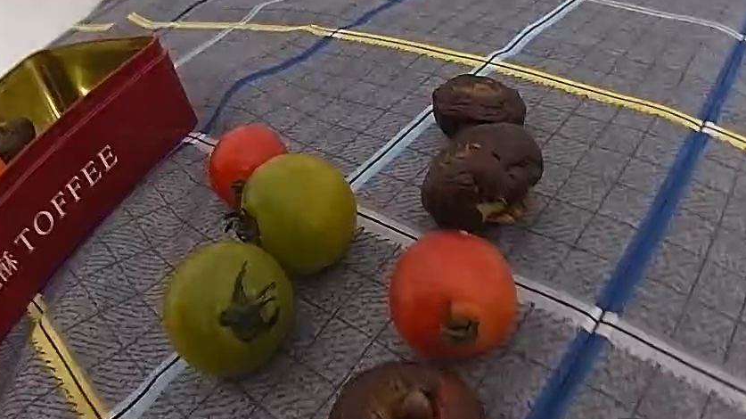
Input: To widen the gap between the red fruit near <449, 289> and the green fruit near <226, 313> by moving only the green fruit near <226, 313>, should it be shoved left or right in the image?
Output: left
Input: Camera's view: is leftward or rightward the way to push the red fruit near <449, 289> so it ends up touching the green fruit near <226, 313>?
Output: leftward
